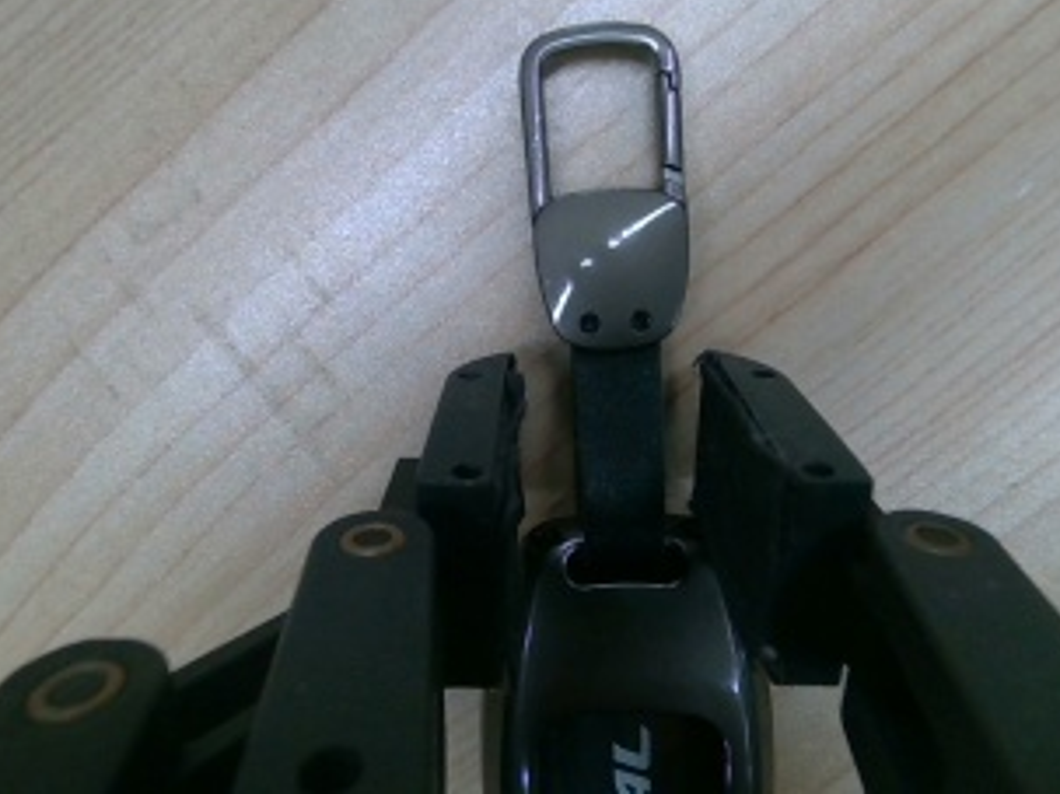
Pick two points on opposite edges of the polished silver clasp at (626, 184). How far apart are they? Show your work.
Physical size ≈ 2.1 cm
Opposite edges: (531, 191), (685, 181)
Apparent size = √((685 − 531)² + (191 − 181)²) = 154 px
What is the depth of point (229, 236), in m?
0.11
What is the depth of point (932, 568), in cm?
6.3
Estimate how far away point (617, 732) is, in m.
0.09
